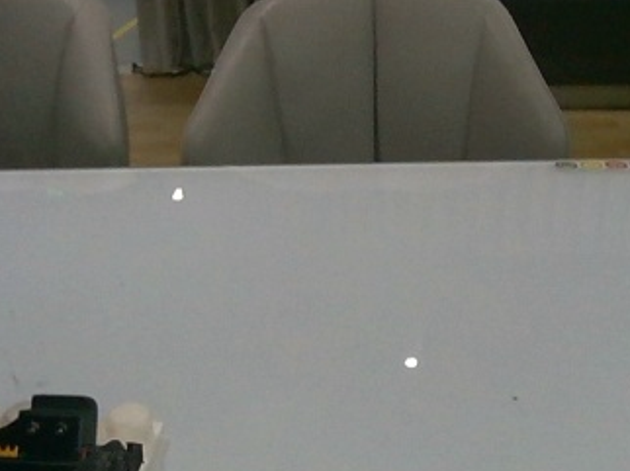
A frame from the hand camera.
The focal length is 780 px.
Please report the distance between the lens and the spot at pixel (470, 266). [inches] ~26.7 inches
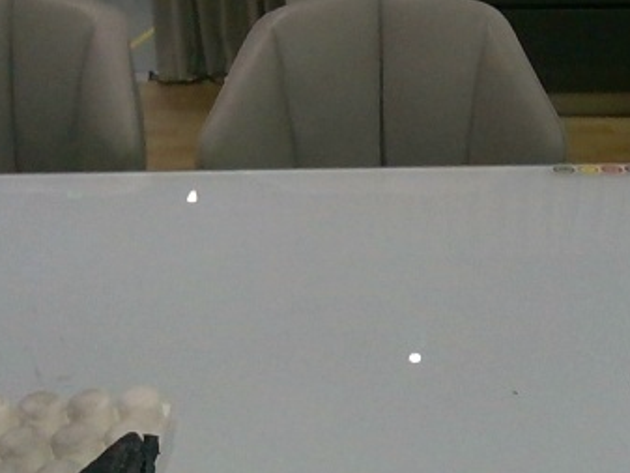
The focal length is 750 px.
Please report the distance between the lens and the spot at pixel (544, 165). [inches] ~34.6 inches
